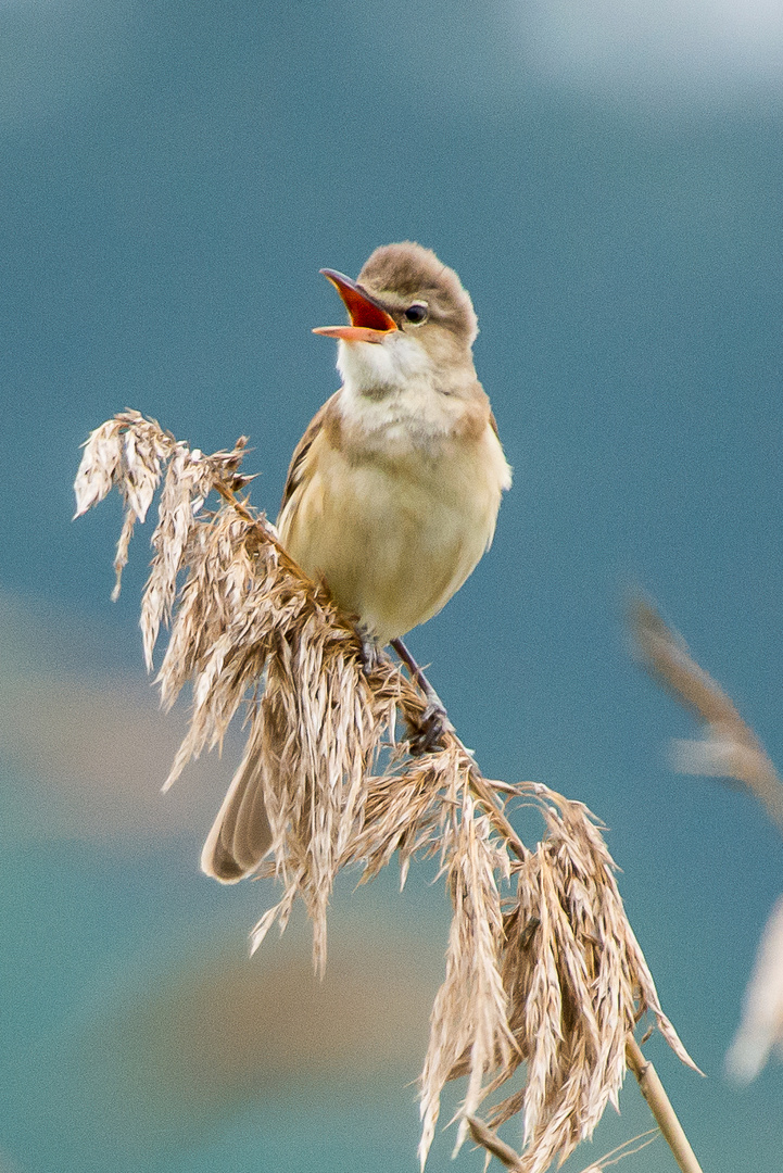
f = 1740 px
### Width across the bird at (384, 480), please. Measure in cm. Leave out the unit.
5.1

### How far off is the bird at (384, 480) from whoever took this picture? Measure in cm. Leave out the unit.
41.4

